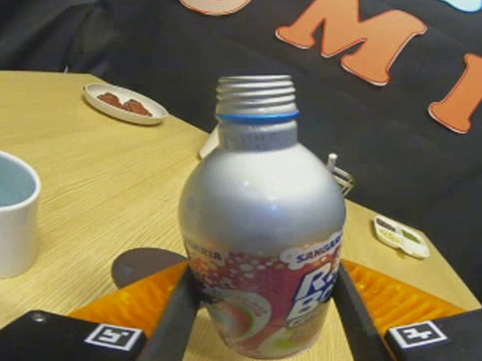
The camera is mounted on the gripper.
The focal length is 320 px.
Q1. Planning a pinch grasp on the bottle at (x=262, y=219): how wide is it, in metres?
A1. Approximately 0.062 metres.

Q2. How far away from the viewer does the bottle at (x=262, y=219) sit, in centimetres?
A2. Approximately 10.1 centimetres.

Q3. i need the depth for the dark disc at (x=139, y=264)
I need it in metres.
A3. Approximately 0.278 metres.

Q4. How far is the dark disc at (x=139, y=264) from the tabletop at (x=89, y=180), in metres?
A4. Approximately 0.174 metres.

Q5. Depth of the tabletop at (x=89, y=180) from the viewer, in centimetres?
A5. Approximately 38.7 centimetres.

